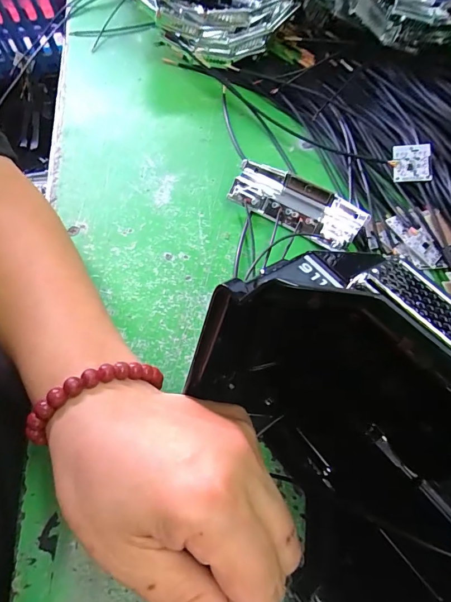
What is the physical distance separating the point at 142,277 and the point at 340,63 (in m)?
0.268

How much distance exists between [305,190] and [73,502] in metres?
0.240

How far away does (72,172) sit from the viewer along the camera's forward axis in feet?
1.046

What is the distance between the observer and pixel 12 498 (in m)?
0.206

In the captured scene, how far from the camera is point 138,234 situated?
0.290 m

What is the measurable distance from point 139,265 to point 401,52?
0.295 m

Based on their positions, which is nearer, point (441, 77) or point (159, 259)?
point (159, 259)

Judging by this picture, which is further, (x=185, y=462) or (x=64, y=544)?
(x=64, y=544)

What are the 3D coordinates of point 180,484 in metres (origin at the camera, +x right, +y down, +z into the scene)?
(-0.015, 0.062, 0.132)

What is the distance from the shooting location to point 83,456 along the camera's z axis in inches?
5.84

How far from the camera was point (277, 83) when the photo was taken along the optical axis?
0.346 metres

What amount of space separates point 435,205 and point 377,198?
1.58 inches

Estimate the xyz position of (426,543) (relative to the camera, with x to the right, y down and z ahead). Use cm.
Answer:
(9.4, 11.3, 18.2)

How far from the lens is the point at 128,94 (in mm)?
385

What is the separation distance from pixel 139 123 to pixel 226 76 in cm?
9.4

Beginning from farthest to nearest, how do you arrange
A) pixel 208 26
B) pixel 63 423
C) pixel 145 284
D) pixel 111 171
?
1. pixel 208 26
2. pixel 111 171
3. pixel 145 284
4. pixel 63 423

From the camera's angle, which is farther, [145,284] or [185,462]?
[145,284]

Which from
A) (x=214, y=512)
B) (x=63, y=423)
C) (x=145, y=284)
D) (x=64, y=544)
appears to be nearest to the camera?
(x=214, y=512)

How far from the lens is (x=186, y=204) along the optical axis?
0.299m

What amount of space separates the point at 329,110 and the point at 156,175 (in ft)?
0.514

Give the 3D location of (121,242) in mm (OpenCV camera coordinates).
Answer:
(-77, -43, 287)

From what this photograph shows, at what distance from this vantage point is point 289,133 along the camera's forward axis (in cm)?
32.8

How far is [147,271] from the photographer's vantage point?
273mm
